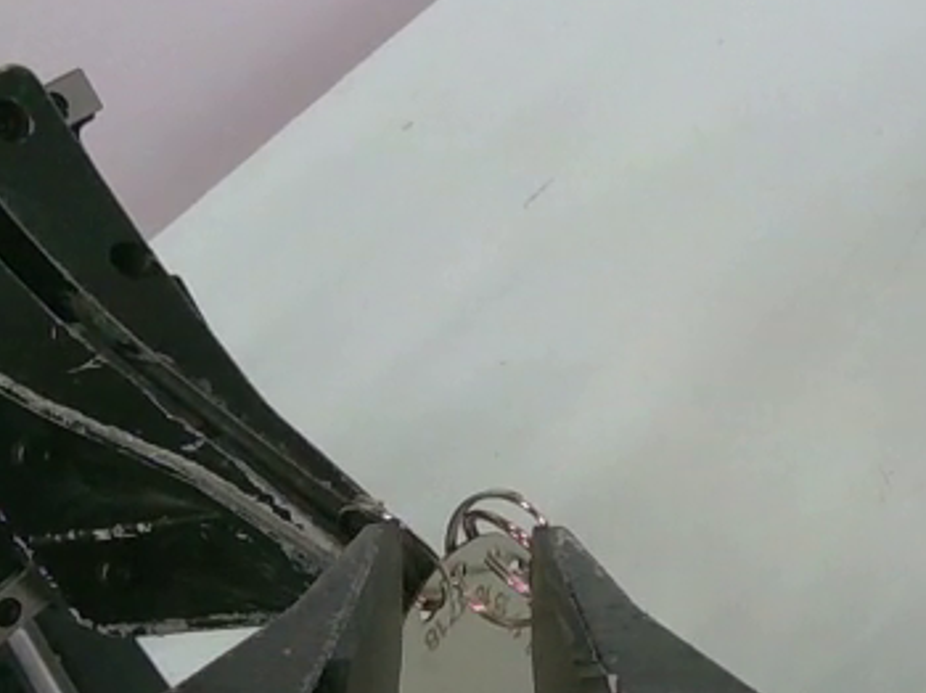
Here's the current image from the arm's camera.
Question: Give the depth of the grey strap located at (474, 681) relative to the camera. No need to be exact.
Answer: That's 18cm.

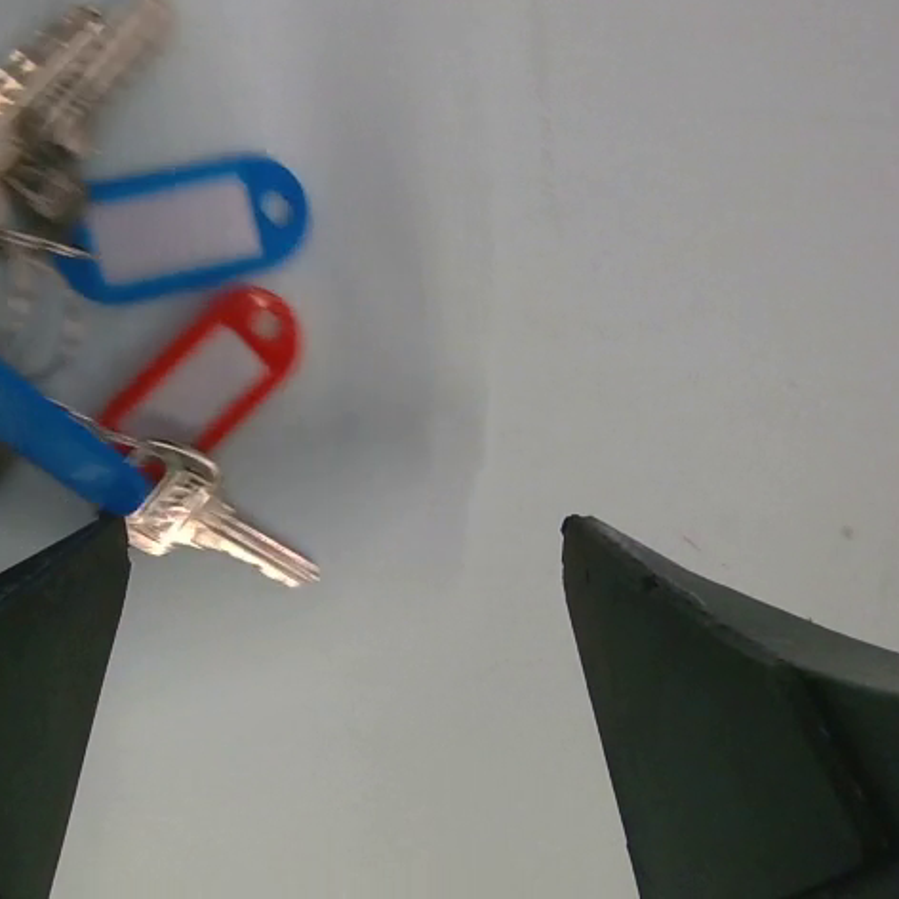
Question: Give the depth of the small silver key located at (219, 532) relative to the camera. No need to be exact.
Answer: That's 16cm.

